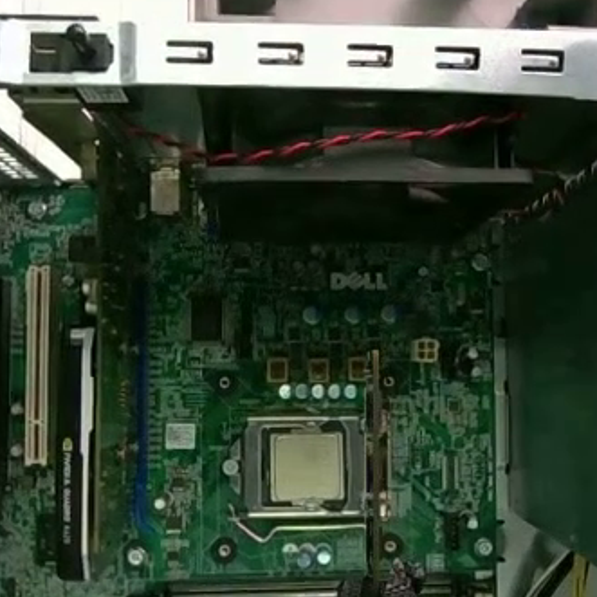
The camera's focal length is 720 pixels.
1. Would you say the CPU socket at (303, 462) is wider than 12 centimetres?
no
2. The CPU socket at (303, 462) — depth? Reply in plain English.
The CPU socket at (303, 462) appears at a camera distance of 31.8 centimetres.
